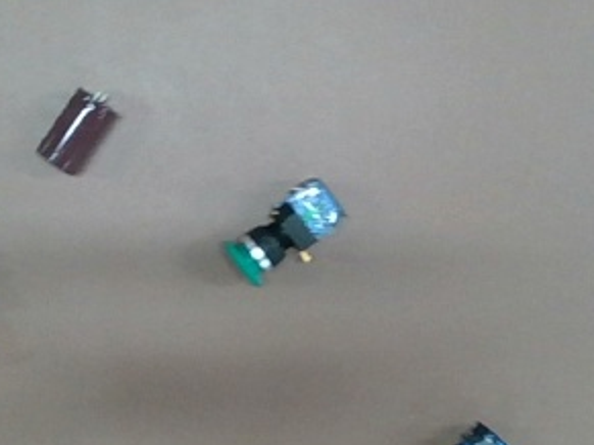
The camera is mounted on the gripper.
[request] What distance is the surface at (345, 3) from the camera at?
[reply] The depth is 53.9 centimeters.
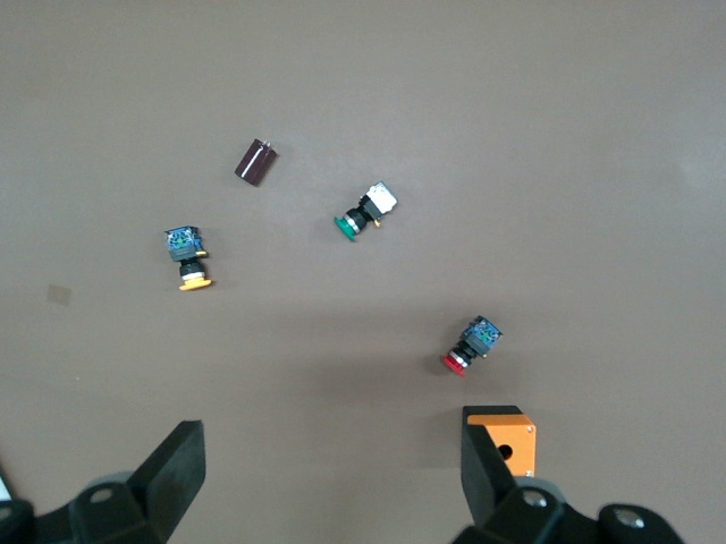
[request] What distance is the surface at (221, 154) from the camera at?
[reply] The depth is 56.3 centimeters.
